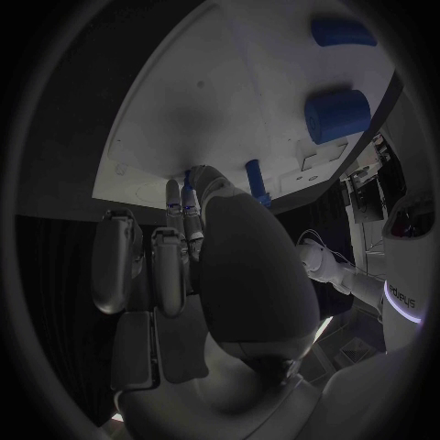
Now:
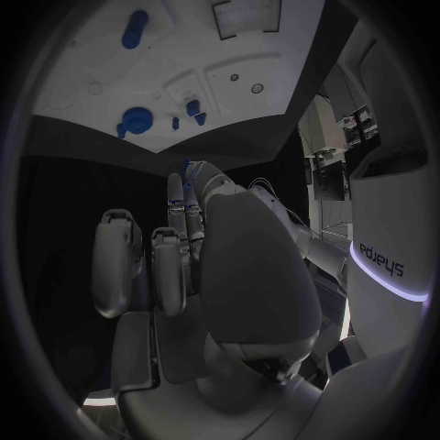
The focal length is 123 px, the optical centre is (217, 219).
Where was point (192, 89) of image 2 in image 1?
[268, 187]
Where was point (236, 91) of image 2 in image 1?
[297, 182]
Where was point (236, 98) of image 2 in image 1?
[296, 184]
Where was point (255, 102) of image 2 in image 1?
[309, 182]
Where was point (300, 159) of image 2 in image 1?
[337, 187]
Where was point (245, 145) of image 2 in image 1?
[293, 201]
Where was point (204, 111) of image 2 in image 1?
[271, 195]
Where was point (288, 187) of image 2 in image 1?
[328, 218]
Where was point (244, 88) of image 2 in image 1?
[304, 179]
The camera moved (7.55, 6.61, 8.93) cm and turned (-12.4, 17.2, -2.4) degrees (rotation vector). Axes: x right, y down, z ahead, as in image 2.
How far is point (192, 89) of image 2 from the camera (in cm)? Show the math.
In image 1: (268, 187)
Lens distortion: too large to triangulate
Estimated depth ≈ 15.7 cm
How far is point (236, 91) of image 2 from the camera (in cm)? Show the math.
In image 1: (297, 182)
Lens distortion: too large to triangulate
Estimated depth ≈ 17.2 cm
